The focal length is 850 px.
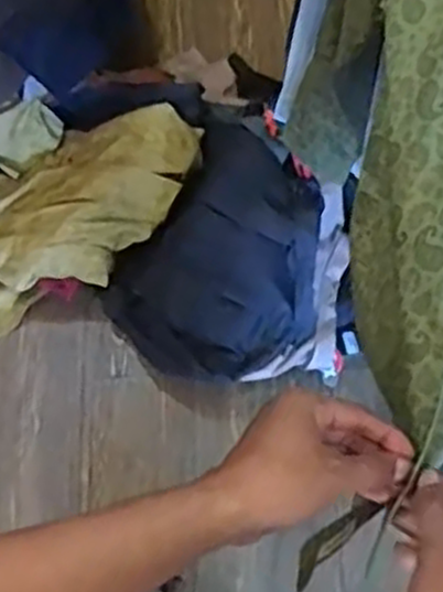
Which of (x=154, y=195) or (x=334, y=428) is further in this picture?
(x=154, y=195)

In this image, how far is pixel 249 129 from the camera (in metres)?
1.423

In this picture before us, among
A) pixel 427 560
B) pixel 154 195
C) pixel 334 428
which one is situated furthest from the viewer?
pixel 154 195

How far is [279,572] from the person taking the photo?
1.388 m

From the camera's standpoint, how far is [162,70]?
164.4 cm

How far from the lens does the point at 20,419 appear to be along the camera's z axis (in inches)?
58.51

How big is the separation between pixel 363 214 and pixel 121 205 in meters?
0.730

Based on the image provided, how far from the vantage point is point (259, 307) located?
139.8 cm

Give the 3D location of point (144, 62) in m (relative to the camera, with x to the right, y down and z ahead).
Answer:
(-0.149, -0.455, 1.637)

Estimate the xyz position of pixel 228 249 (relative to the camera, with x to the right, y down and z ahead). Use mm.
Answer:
(12, -76, 1378)

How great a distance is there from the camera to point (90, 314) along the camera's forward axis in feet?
4.907

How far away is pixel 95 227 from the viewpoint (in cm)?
143.7

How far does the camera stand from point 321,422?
1.822 feet

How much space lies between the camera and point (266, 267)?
54.07 inches

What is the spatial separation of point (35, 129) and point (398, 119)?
100.5cm

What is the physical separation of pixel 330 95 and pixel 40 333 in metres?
0.743

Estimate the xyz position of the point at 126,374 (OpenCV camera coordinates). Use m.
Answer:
(-0.167, 0.137, 1.500)

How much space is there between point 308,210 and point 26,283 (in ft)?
1.628

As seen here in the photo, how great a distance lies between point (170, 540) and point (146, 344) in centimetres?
101.3

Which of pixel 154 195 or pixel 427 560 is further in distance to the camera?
pixel 154 195

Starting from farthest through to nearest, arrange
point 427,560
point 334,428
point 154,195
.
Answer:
point 154,195
point 334,428
point 427,560

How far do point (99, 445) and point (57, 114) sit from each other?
23.29 inches
